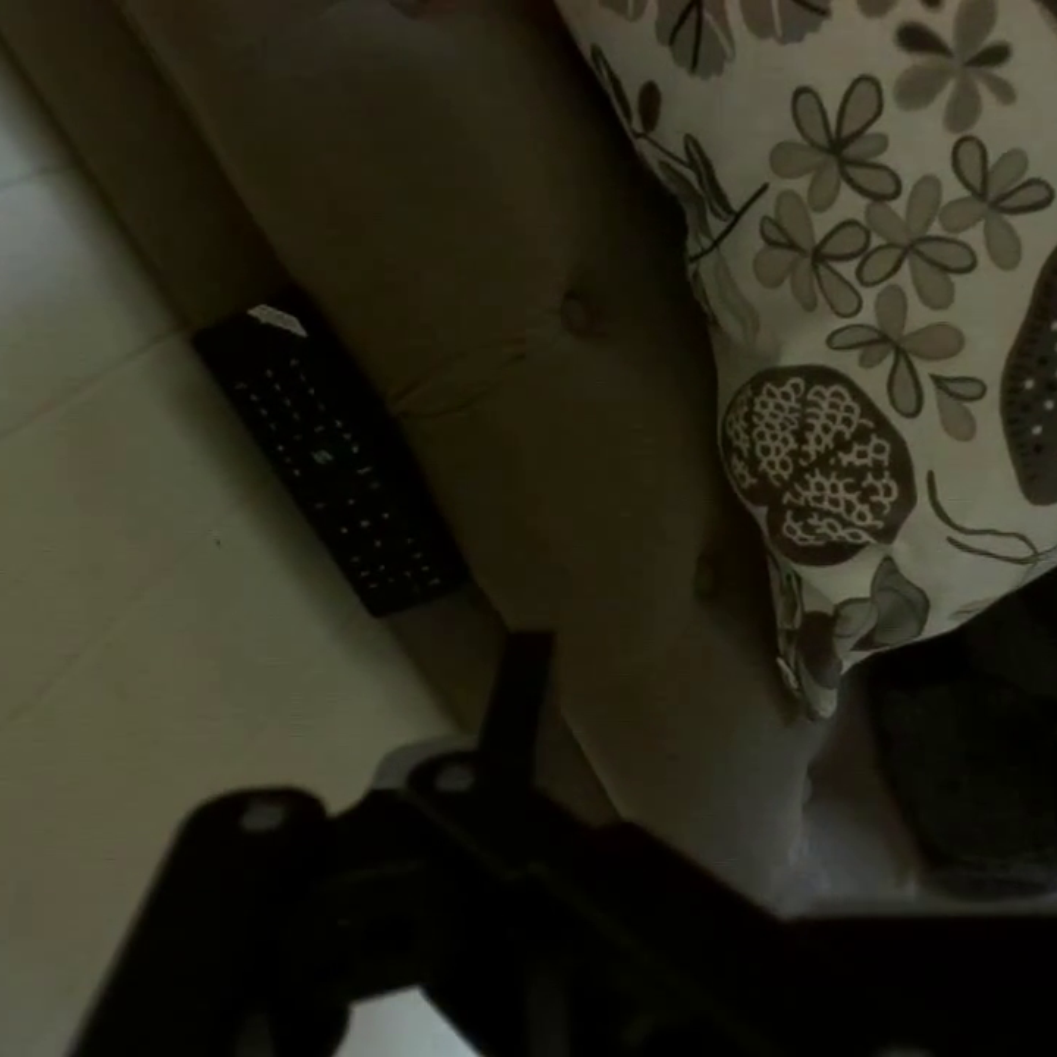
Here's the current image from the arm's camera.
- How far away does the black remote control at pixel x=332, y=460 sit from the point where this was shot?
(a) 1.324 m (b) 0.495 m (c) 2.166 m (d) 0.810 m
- (b) 0.495 m
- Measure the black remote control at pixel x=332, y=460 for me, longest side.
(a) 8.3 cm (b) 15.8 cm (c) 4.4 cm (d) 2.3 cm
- (b) 15.8 cm
